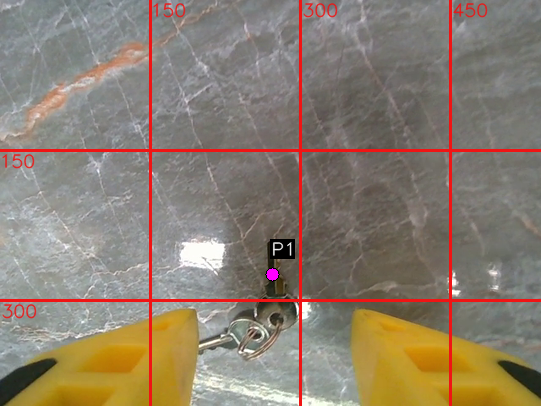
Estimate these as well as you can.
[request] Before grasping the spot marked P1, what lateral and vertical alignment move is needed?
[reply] left by 0.1 centimetres, up by 0.8 centimetres
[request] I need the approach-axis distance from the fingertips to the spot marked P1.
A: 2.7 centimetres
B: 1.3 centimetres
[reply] B
